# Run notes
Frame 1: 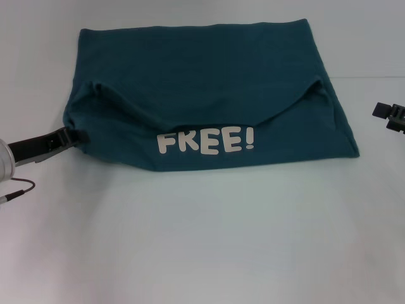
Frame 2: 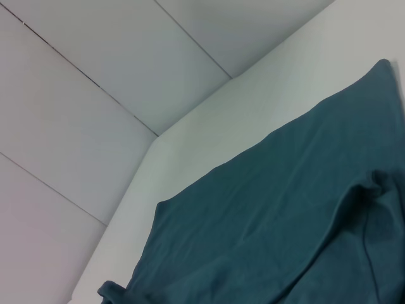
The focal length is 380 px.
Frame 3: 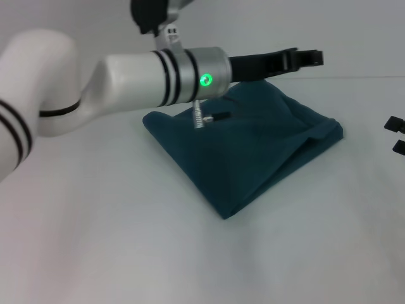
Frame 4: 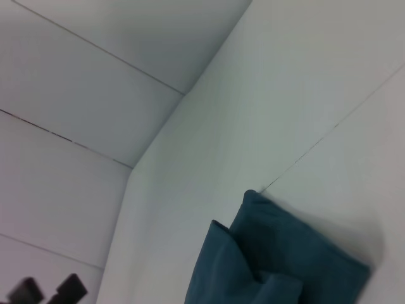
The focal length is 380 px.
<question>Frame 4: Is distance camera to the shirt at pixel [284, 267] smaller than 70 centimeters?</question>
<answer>yes</answer>
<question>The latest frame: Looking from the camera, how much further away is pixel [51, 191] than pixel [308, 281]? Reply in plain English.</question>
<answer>Around 78.6 centimeters deeper.</answer>
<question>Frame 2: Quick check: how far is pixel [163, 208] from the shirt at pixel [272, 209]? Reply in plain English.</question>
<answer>Somewhere around 35.5 centimeters.</answer>
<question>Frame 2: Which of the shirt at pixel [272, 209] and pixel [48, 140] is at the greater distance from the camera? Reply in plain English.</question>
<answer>Pixel [48, 140], I'd say.</answer>
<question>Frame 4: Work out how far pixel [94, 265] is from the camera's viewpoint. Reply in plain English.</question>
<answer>It's 106.9 centimeters away.</answer>
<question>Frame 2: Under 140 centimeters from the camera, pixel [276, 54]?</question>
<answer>yes</answer>
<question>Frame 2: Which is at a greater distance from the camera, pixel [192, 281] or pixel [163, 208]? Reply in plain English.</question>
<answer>Pixel [163, 208], it's more distant.</answer>
